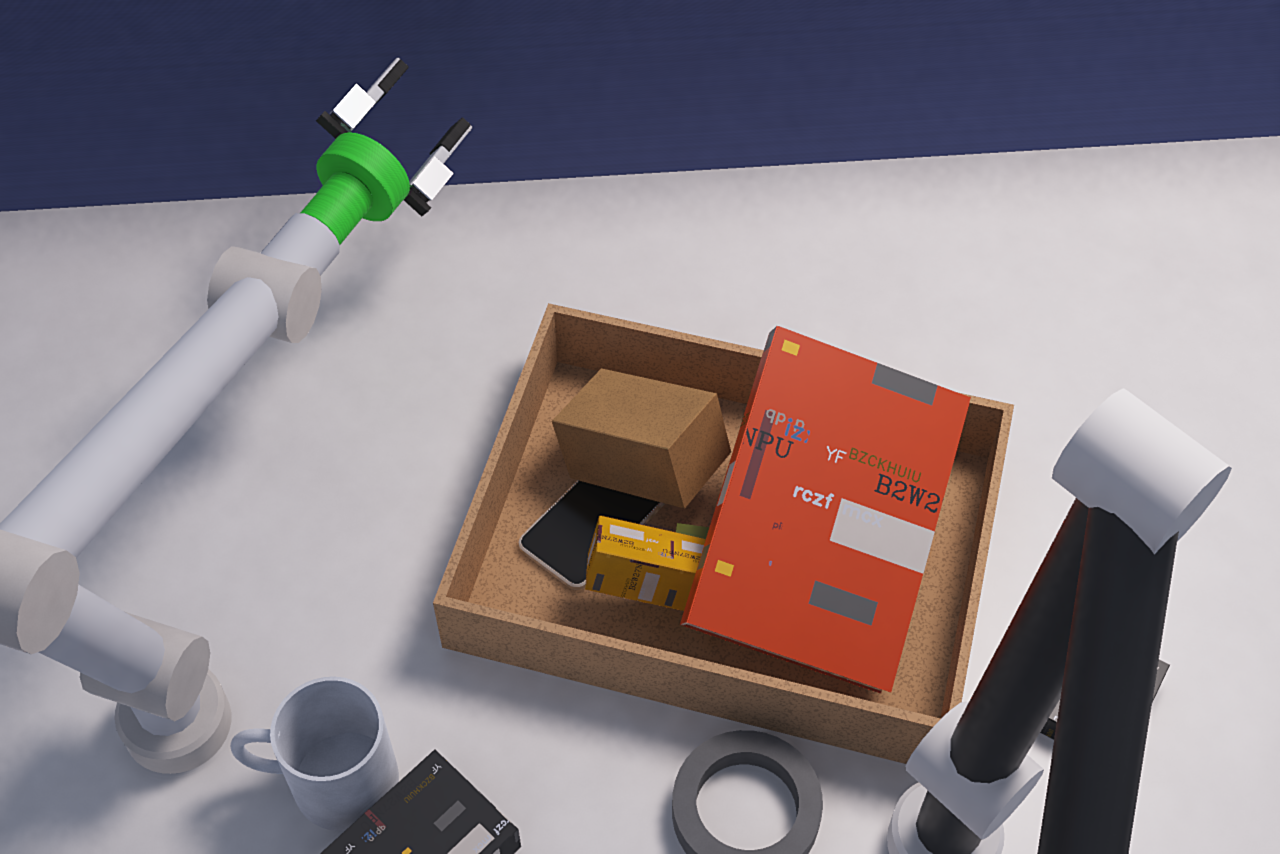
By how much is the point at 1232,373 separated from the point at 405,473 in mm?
733

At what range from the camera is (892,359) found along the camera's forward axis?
4.889 feet

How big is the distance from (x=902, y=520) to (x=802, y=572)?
0.091m

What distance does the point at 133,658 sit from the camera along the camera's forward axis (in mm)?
1125

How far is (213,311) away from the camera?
49.13 inches

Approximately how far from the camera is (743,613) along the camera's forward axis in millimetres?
1248

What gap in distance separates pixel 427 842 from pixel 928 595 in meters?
0.446

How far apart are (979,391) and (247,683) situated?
669 mm

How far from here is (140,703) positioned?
1180 millimetres

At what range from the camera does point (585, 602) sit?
53.08 inches

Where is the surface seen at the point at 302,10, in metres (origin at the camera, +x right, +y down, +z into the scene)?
(-0.285, -0.352, 1.412)

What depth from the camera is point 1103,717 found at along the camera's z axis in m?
0.874

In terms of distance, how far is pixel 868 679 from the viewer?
1259 mm

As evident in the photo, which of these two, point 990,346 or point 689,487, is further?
point 990,346

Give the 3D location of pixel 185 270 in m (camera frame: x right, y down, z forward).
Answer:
(-0.420, -0.145, 1.544)

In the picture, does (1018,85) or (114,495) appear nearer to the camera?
(114,495)

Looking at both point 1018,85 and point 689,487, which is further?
point 1018,85
